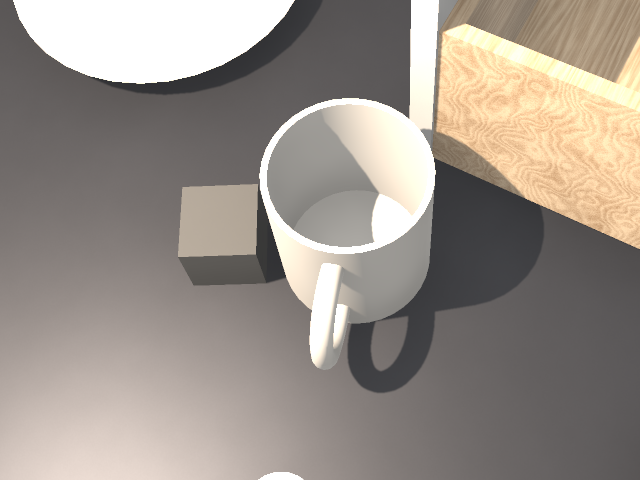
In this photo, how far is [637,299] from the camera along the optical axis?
0.454 m

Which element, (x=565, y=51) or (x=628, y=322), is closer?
(x=628, y=322)

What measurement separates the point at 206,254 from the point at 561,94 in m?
0.176

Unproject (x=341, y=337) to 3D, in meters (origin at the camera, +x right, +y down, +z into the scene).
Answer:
(0.010, 0.045, 0.431)

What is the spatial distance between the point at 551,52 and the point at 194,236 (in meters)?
0.212

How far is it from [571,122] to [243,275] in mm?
173

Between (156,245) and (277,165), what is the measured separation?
0.334 feet

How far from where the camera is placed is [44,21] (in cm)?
52.9

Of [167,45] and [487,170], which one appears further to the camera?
[167,45]

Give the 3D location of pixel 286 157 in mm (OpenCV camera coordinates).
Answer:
(-15, -37, 424)

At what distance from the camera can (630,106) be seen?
363mm

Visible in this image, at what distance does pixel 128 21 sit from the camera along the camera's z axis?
1.777 ft

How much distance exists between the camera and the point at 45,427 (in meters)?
0.451

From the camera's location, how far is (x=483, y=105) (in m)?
0.414

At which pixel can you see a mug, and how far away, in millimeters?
(349,201), 483 millimeters

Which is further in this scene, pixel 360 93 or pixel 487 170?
pixel 360 93

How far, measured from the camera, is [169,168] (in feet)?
1.655

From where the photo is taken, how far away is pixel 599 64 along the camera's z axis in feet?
1.611
